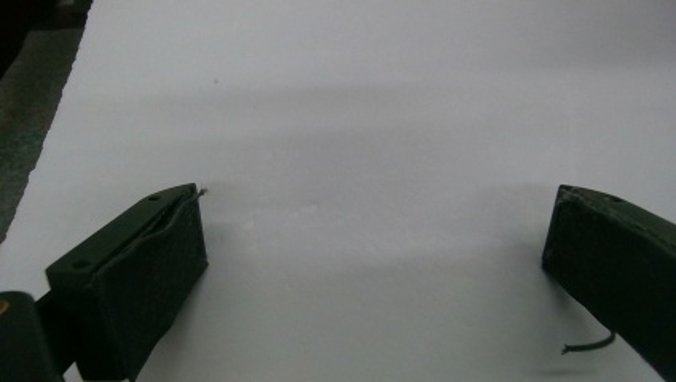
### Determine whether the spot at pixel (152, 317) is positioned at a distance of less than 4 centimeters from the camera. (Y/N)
N

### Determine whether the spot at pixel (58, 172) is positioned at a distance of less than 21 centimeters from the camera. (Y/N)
Y

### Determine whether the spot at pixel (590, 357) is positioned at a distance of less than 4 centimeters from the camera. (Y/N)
N

